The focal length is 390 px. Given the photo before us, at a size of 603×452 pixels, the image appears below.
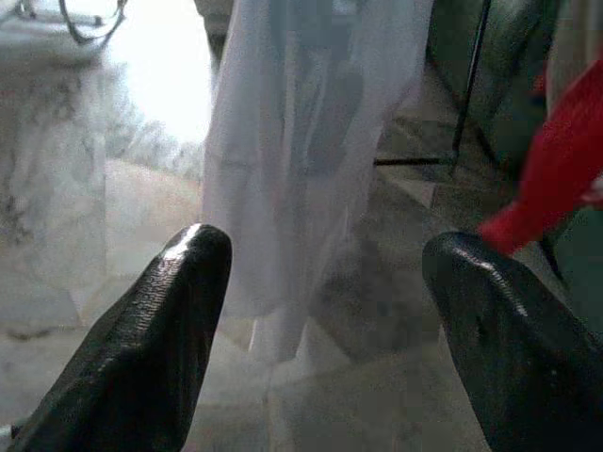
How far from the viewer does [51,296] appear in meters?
0.793

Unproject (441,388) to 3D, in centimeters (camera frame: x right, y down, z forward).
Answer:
(26.3, 31.4, 74.4)

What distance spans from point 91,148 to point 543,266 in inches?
47.51

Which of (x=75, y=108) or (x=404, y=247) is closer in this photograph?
(x=404, y=247)

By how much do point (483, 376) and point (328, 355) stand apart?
726mm

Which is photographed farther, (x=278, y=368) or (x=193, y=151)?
(x=193, y=151)

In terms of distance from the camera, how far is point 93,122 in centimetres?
112.6

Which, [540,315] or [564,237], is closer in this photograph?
[540,315]

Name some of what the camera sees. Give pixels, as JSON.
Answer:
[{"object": "white shirt", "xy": [312, 122]}]

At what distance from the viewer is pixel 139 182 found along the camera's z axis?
99.1 centimetres

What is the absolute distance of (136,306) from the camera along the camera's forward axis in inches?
2.47

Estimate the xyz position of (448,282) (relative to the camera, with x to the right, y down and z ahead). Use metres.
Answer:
(0.032, 0.013, 0.087)

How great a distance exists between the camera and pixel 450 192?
1047 mm

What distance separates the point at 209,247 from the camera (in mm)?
87

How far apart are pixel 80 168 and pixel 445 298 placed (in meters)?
1.124

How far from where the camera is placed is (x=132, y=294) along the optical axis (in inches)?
2.63

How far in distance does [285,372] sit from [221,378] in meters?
0.120

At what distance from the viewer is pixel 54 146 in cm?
104.9
